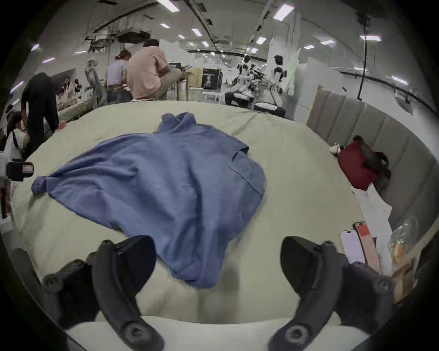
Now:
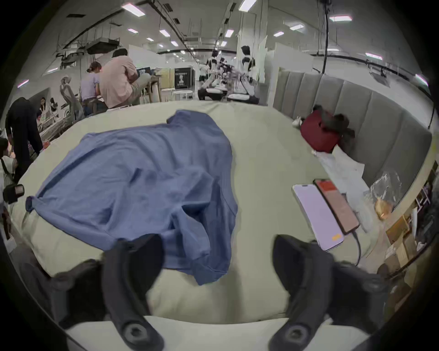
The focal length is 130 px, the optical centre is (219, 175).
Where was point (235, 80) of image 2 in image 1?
[264, 88]
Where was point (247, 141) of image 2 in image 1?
[295, 168]
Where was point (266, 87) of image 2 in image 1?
[294, 100]
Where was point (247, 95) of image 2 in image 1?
[275, 106]
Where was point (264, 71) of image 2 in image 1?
[294, 84]
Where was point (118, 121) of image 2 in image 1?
[143, 115]
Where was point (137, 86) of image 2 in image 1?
[167, 81]
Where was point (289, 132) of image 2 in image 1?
[328, 160]
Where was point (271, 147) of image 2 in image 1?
[318, 179]
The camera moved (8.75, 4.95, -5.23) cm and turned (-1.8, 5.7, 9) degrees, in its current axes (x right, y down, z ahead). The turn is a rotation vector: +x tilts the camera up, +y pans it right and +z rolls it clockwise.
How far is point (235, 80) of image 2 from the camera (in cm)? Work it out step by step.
Match in image 1: (264, 88)
Lens distortion: too large to triangulate
Depth ~ 283.5 cm
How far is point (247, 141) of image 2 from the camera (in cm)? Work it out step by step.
Match in image 1: (295, 168)
Lens distortion: too large to triangulate
Depth ~ 40.5 cm
